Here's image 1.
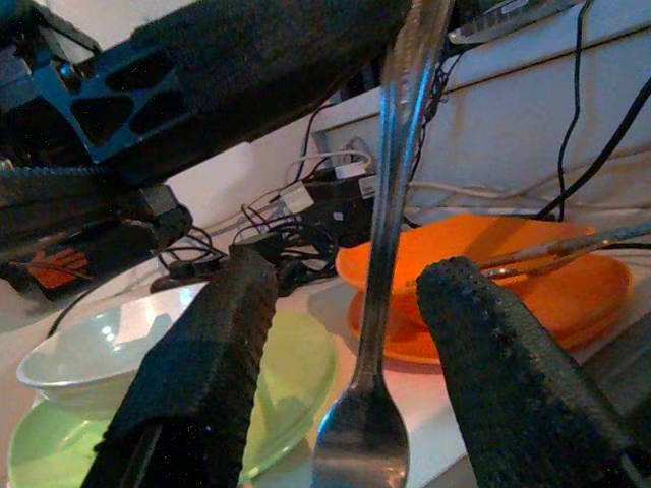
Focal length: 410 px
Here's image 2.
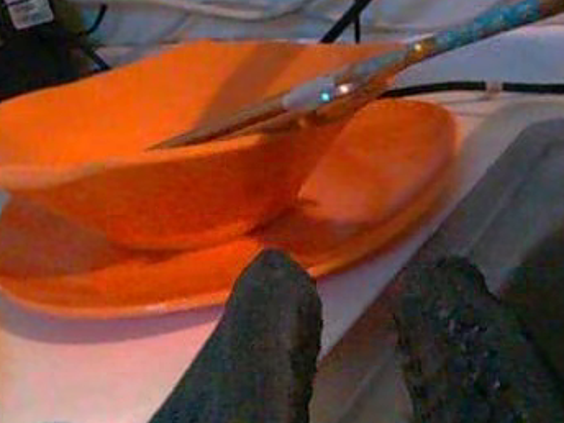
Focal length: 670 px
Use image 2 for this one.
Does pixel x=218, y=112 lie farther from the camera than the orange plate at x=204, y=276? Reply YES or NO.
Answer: YES
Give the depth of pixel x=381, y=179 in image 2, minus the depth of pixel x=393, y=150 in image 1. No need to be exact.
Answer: 0.20 meters
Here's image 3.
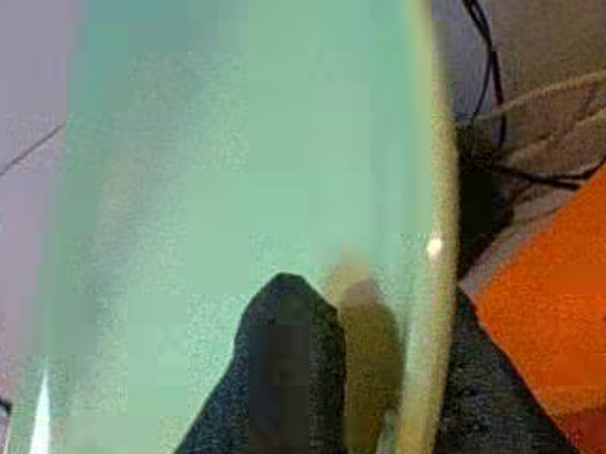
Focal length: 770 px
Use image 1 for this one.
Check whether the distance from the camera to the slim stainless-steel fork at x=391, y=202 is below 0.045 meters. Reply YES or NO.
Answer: NO
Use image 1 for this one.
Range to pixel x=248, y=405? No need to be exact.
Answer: around 0.07 meters
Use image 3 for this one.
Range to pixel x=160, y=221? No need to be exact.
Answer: around 0.18 meters
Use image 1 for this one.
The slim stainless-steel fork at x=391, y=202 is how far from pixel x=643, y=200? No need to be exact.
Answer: around 0.40 meters
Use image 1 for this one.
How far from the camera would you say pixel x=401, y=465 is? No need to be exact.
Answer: around 0.12 meters
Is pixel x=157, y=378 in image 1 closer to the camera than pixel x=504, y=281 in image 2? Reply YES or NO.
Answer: YES
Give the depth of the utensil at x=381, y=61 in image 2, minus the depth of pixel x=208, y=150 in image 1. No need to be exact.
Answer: 0.13 meters
